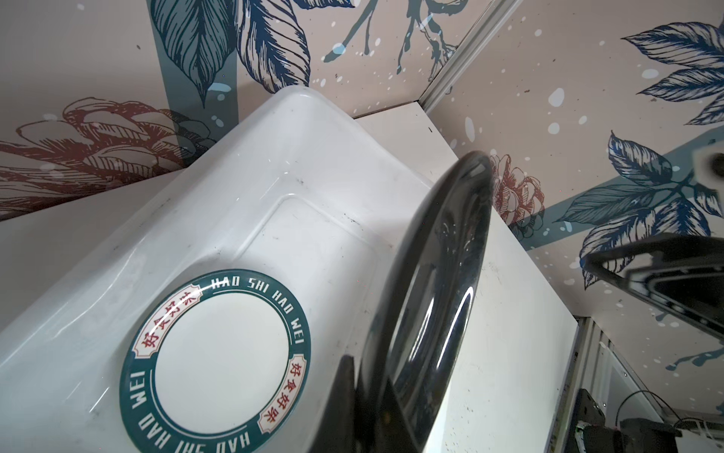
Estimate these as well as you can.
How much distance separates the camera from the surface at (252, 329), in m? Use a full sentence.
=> In camera coordinates, the surface at (252, 329) has a depth of 0.311 metres.
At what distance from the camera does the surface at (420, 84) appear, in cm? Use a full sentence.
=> In this image, the depth of the surface at (420, 84) is roughly 69.1 centimetres.
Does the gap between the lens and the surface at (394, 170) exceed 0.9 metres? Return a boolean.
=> False
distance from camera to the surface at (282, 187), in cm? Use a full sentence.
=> Measured from the camera, the surface at (282, 187) is 42.2 centimetres away.
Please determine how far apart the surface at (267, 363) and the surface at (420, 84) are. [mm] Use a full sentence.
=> Taking depth into account, the surface at (267, 363) and the surface at (420, 84) are 693 millimetres apart.
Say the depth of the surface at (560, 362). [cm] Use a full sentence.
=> Looking through the camera, the surface at (560, 362) is about 56.7 centimetres away.
